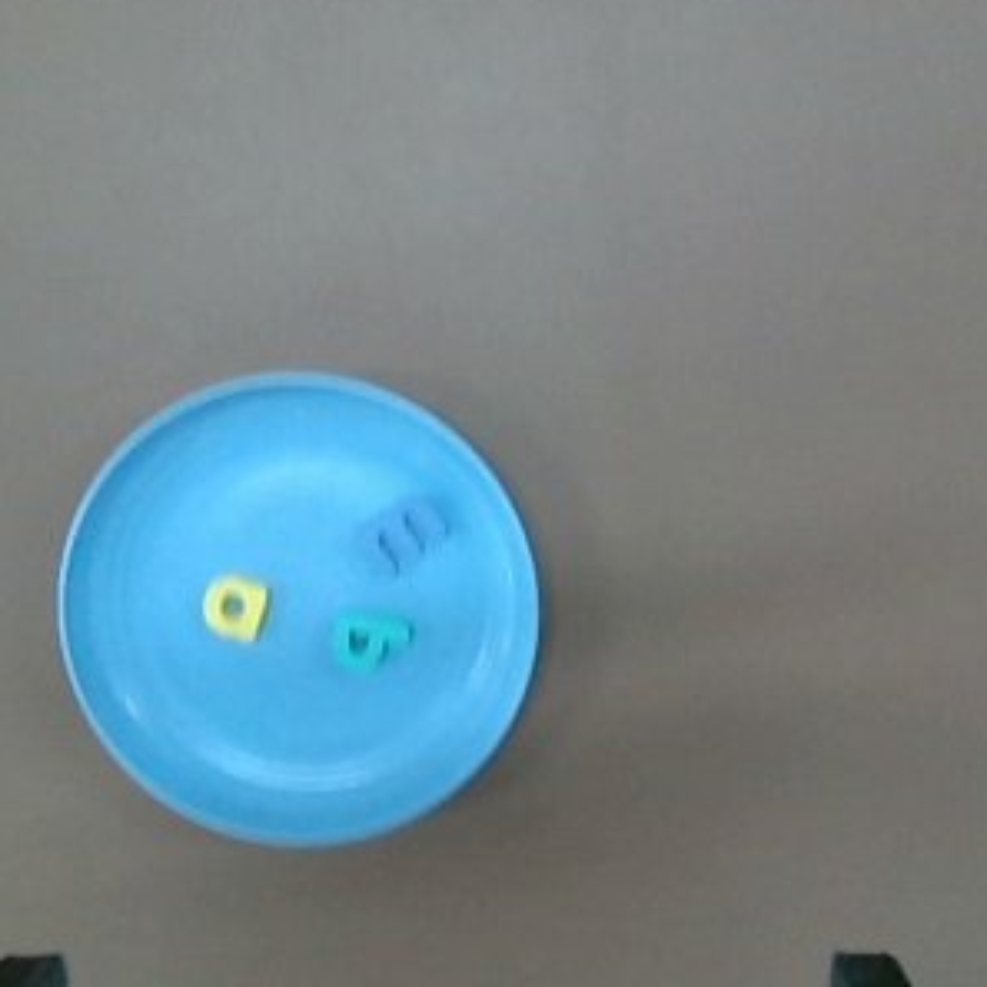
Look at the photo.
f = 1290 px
Depth reading at the blue plate at (307, 729)?
Answer: around 56.0 centimetres
the blue plate at (307, 729) broader than 30 centimetres
True or false?
Answer: false
